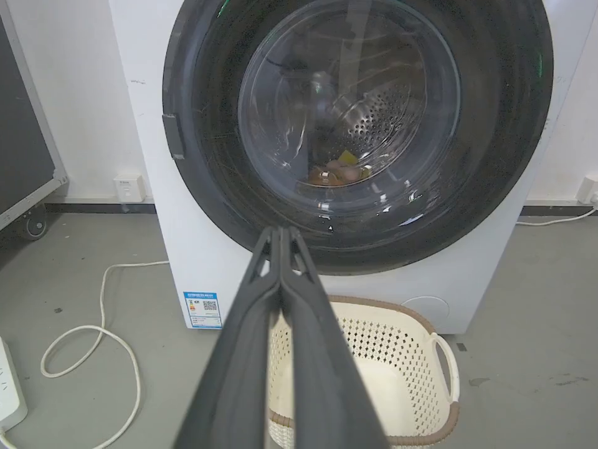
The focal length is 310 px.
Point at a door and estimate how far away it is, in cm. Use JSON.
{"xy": [199, 186], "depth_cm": 45.9}
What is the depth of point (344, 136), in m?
0.478
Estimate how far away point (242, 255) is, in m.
0.562
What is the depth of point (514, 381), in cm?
58.9
